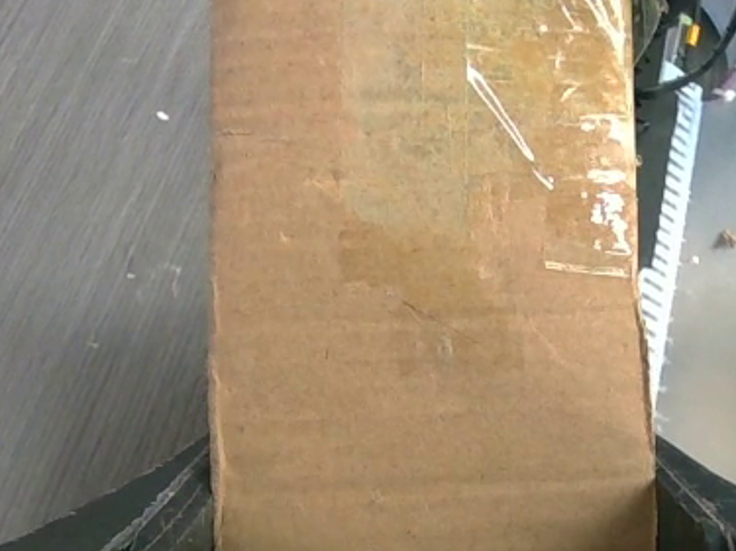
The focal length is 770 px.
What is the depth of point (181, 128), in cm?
36.3
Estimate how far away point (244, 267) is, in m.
0.106
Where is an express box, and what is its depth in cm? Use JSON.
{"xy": [424, 314], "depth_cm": 10.6}
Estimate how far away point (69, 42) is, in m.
0.345
